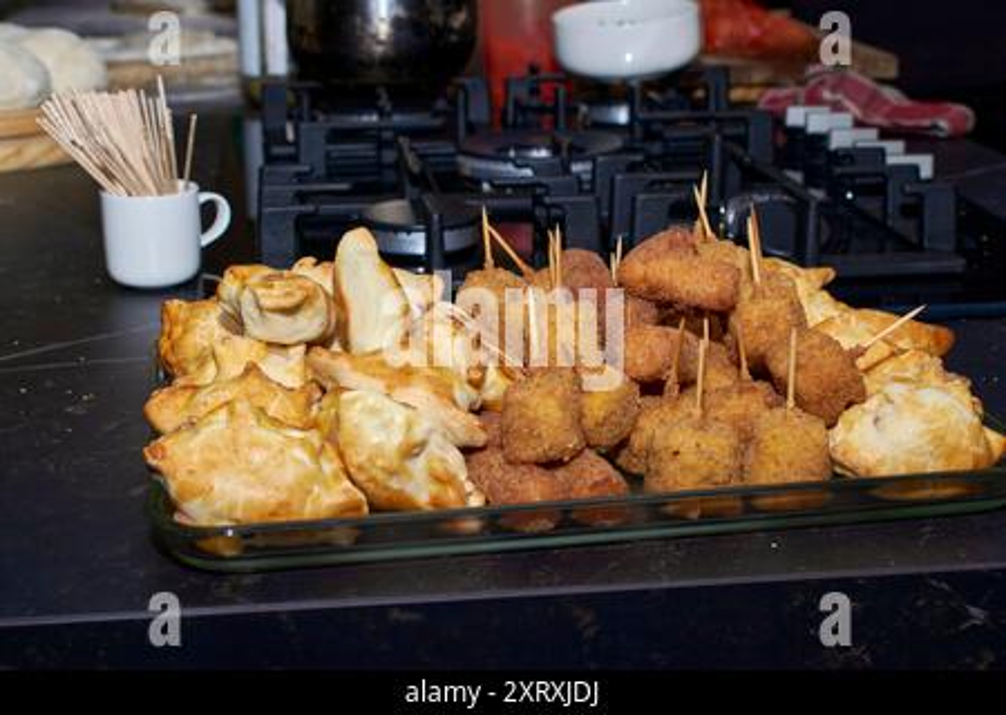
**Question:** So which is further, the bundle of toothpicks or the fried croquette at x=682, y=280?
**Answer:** the bundle of toothpicks

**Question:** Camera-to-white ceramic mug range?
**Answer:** around 155 cm

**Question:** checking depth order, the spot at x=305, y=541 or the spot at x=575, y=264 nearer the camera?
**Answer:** the spot at x=305, y=541

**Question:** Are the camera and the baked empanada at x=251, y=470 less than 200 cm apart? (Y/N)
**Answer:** Y

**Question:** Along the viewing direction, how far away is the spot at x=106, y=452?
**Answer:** around 127 cm

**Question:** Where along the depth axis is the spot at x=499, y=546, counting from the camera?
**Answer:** around 114 cm

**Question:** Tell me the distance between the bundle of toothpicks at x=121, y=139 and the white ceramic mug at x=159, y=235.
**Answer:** around 7 cm

